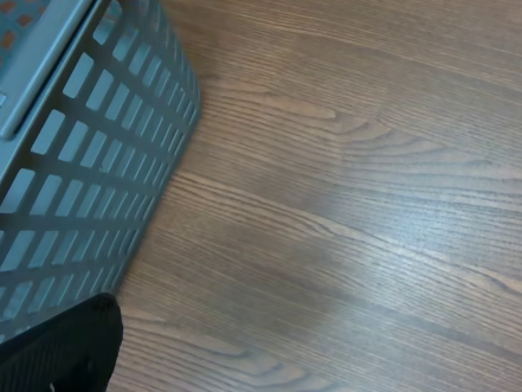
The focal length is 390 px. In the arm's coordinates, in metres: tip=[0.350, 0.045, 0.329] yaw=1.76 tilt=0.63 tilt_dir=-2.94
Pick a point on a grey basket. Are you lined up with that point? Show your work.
Grey basket: pixel (58, 160)
Going straight down, the gripper lands at: (318, 264)
Offset right in the image ≈ -0.156 m
Offset up in the image ≈ 0.068 m
Image right, in the arm's axes = (cos(yaw), sin(yaw)) = (cos(1.76), sin(1.76)) = (-0.188, 0.982)
Image up, in the arm's axes = (-sin(yaw), cos(yaw)) = (-0.982, -0.188)
Move = offset right · image right + offset up · image up = -0.156 · (-0.188, 0.982) + 0.068 · (-0.982, -0.188) = (-0.037, -0.166) m
Target = tip + move = (0.350, 0.045) + (-0.037, -0.166) = (0.313, -0.121) m
Distance to move = √((-0.037)² + (-0.166)²) = 0.170 m
Lined up (within 0.02 m)? 0.170 ≥ 0.02, so no
